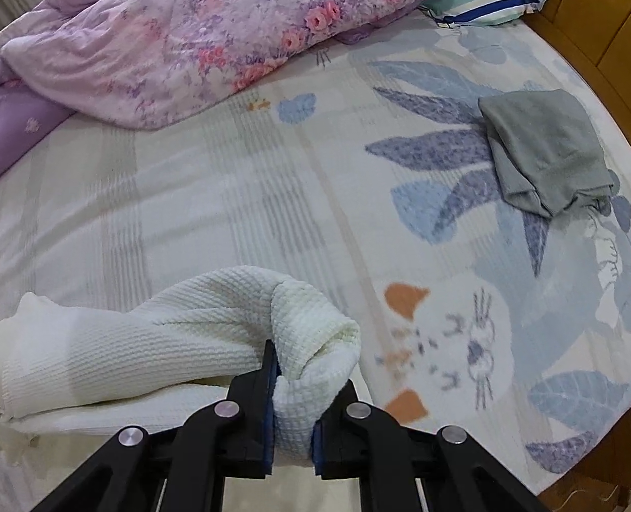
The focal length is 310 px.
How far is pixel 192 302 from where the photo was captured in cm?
13.4

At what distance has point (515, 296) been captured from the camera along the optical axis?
13.15 inches

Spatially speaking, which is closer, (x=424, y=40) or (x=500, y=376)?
(x=500, y=376)

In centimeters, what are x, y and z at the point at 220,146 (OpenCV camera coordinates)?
(-13.0, -15.7, 40.6)

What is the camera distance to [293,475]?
261 millimetres

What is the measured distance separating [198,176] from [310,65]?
11.02 inches

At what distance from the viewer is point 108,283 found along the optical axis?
12.91 inches

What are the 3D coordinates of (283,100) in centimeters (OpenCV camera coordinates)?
(-4.4, -23.8, 43.4)

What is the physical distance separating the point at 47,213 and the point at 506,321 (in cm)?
70.0

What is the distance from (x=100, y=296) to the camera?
322 mm

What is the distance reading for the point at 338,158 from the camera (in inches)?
15.57

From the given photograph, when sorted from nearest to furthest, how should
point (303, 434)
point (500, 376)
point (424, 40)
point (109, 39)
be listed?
point (303, 434) → point (500, 376) → point (109, 39) → point (424, 40)

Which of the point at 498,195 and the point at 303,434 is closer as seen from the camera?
the point at 303,434

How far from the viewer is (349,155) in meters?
0.398

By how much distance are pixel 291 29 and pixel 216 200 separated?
0.299 meters

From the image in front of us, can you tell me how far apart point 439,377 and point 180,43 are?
60.3cm

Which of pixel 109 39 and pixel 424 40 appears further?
pixel 424 40

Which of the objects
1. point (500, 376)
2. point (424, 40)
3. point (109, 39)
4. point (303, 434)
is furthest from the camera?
point (424, 40)

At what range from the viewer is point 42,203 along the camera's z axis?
15.15 inches

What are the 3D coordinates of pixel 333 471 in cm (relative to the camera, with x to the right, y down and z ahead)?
(0.5, 5.0, 6.0)

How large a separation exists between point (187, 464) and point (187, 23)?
579 mm

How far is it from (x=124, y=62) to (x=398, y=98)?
0.468 meters

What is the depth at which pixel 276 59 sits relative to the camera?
420mm
